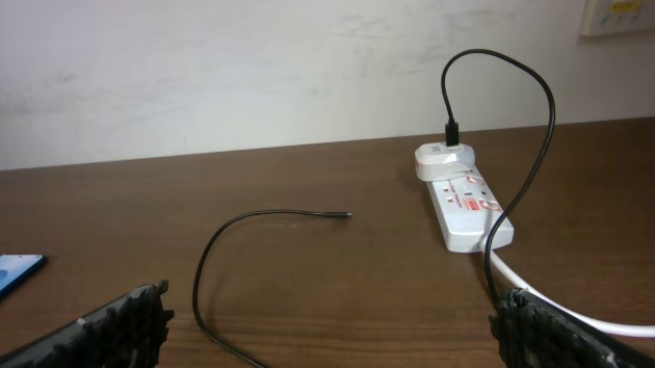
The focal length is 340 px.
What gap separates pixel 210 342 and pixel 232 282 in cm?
6.9

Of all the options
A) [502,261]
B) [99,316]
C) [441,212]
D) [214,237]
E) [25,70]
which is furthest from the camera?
[25,70]

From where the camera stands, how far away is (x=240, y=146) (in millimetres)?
649

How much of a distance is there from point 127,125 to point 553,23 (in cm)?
75.2

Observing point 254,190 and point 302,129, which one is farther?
point 302,129

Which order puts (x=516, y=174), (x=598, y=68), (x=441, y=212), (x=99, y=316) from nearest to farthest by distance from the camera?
(x=99, y=316) < (x=441, y=212) < (x=516, y=174) < (x=598, y=68)

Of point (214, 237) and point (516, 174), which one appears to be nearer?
point (214, 237)

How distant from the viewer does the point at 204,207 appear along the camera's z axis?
48.5 cm

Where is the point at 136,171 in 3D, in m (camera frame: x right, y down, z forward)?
(-0.360, -0.025, 0.633)

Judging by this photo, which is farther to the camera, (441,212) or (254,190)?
(254,190)

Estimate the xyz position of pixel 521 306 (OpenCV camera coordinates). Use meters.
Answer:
(0.047, 0.029, 0.081)

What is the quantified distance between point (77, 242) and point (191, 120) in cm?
28.1

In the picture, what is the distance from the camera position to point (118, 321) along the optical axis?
75 mm

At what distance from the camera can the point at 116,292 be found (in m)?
0.355

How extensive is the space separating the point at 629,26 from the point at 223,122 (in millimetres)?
661

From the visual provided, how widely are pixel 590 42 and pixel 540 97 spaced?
0.099 meters

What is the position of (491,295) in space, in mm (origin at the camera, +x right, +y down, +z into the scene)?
(144, 98, 295)

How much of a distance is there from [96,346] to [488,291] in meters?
0.305

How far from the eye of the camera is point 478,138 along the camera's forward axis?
0.567 m

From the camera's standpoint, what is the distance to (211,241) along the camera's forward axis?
41.1cm

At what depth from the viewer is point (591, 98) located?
0.554 meters

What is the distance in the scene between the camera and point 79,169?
0.674 metres

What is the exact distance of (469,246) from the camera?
338 mm
